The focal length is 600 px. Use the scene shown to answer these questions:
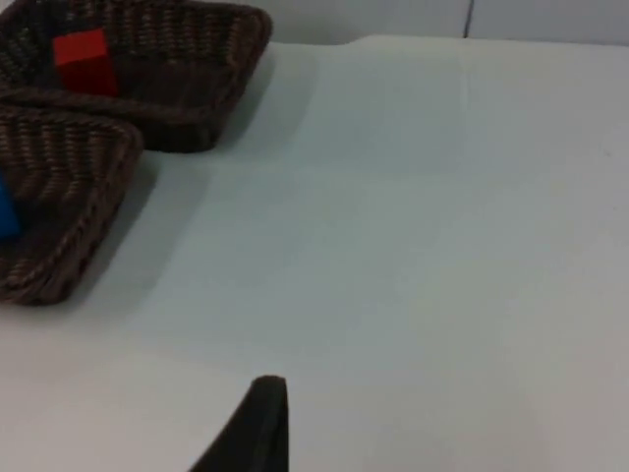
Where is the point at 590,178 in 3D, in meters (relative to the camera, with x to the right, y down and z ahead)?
(0.257, -0.069, 0.560)

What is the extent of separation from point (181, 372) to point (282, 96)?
0.343 metres

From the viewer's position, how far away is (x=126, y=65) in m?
0.675

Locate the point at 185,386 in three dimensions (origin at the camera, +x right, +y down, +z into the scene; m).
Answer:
(-0.092, 0.096, 0.433)

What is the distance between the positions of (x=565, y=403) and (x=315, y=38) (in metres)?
0.524

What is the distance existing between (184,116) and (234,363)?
0.227 metres

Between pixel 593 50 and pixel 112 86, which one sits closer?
pixel 112 86

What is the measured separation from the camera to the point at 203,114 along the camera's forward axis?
531 millimetres

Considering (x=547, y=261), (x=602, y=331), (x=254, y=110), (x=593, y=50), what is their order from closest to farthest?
1. (x=602, y=331)
2. (x=547, y=261)
3. (x=254, y=110)
4. (x=593, y=50)

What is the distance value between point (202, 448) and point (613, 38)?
25.12 inches

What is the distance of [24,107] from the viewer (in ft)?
1.800

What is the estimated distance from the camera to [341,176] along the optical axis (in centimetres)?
57.2

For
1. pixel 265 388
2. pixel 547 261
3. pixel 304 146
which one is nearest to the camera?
pixel 265 388

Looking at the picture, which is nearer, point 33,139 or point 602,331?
point 602,331

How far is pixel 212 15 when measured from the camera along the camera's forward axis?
64.5 cm

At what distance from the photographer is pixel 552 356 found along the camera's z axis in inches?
17.33

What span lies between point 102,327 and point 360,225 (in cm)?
22.9

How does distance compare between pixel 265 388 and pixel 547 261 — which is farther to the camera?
pixel 547 261

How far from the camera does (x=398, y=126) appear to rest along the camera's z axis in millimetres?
618

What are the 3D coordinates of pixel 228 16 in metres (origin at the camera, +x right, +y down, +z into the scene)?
(-0.090, -0.252, 0.642)

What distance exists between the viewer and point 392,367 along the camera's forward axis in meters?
0.438

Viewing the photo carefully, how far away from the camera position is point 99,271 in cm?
50.4

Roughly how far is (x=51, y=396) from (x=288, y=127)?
342mm
